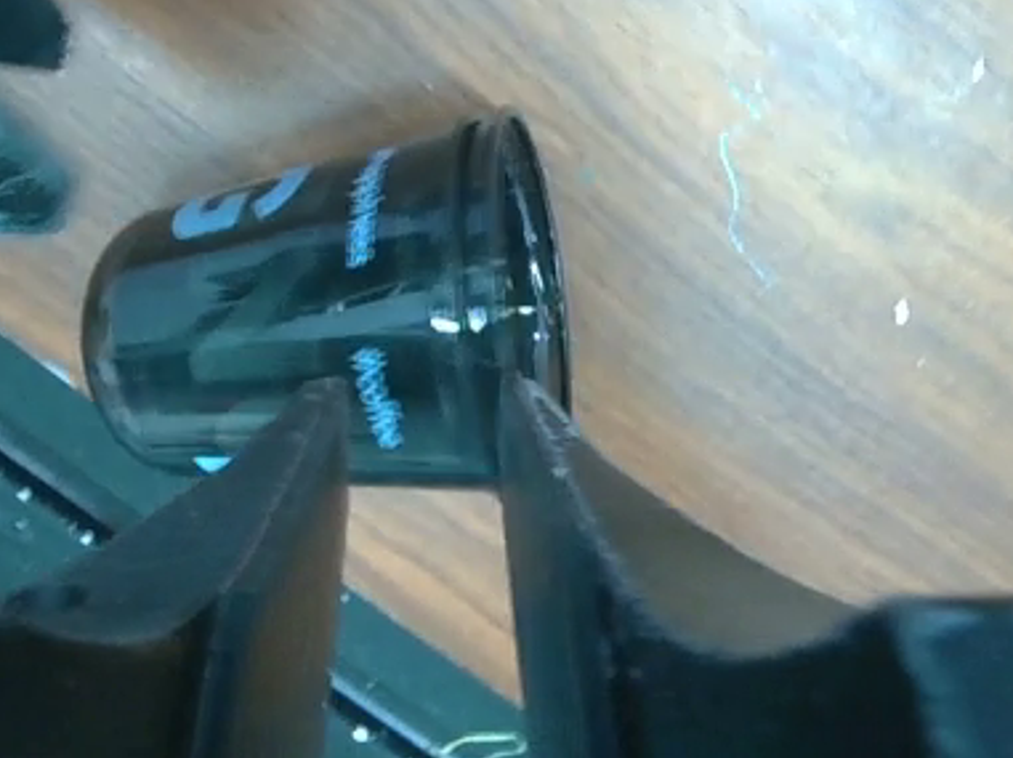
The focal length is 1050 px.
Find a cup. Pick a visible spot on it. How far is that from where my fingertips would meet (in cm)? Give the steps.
Where the fingertips would meet: pixel (420, 395), depth: about 14.9 cm
Cup: pixel (400, 272), depth: about 20.2 cm
Forward = object depth - fingertip depth = 20.2 - 14.9 = 5.3 cm
Right of the fingertips: about -0.4 cm
Down from the fingertips: about -1.7 cm
Straight-line distance = sqrt(forward^2 + right^2 + down^2) = sqrt(5.3^2 + (-0.4)^2 + (-1.7)^2) = 5.6 cm
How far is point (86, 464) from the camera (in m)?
0.307
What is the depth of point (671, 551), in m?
0.085
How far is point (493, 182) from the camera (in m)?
0.204
